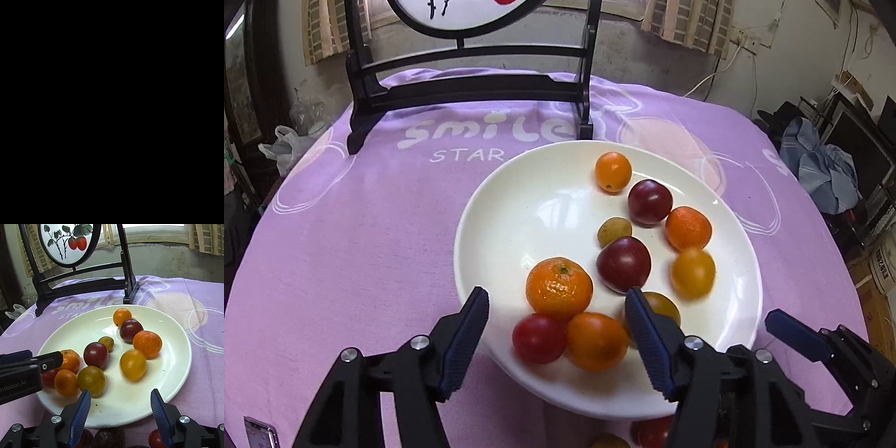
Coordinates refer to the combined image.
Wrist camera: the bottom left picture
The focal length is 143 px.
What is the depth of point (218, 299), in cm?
29.8
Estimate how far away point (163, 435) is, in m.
0.078
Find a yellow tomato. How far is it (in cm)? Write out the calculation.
Pixel: (133, 364)
Opposite edges: (132, 350), (134, 382)
Apparent size = √((134 - 132)² + (382 - 350)²) = 32 px
True size ≈ 4.4 cm
Depth = focal length × true size / apparent size = 143 × 4.4 / 32 = 19.7 cm
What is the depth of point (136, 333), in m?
0.216
